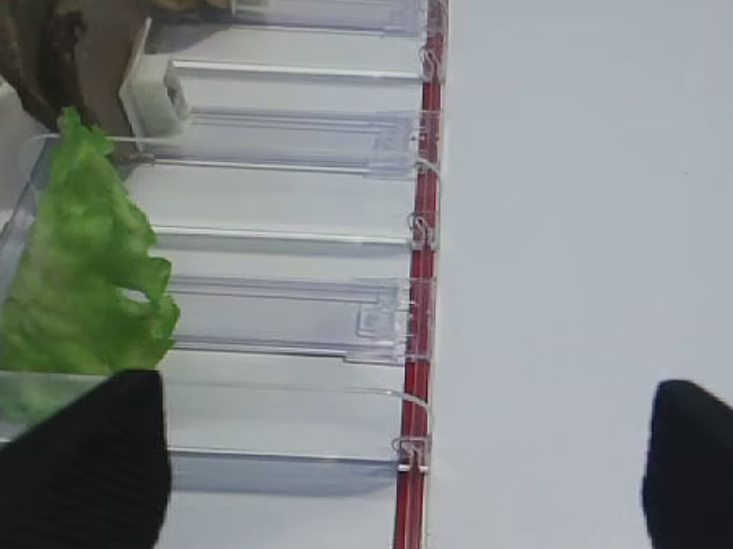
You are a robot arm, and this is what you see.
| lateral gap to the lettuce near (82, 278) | 11 centimetres to the left |
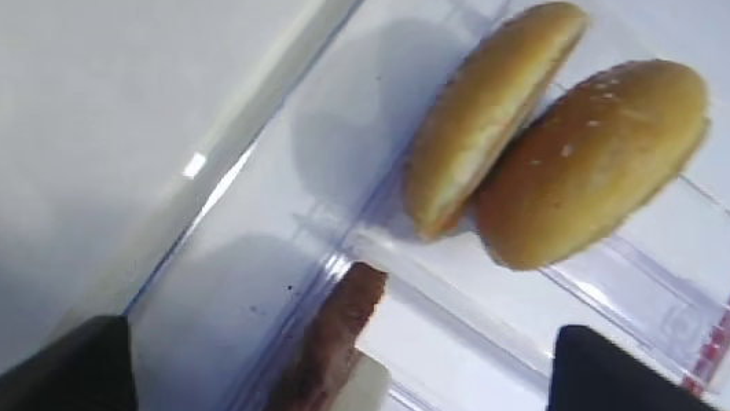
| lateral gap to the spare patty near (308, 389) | 1 centimetre to the left |
